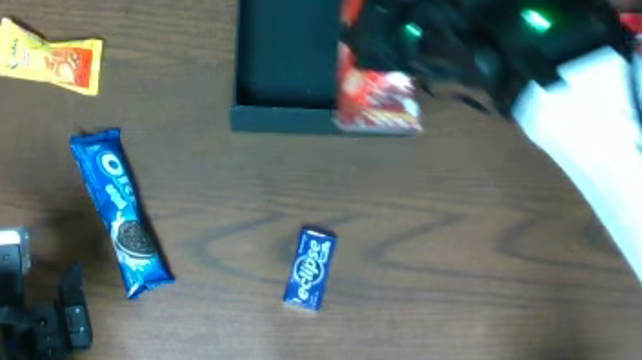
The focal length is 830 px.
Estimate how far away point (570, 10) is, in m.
0.48
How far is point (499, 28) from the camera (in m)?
0.47
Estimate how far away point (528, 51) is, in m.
0.47
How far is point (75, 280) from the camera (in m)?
0.72
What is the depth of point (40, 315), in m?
0.70
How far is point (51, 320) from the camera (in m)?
0.70
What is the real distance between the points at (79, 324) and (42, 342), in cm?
3.5
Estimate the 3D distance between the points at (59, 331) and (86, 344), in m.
0.04
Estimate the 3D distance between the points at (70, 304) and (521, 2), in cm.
46.0
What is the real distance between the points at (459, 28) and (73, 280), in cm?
40.4
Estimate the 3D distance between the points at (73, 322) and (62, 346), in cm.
2.3
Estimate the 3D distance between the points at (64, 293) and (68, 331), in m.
0.04
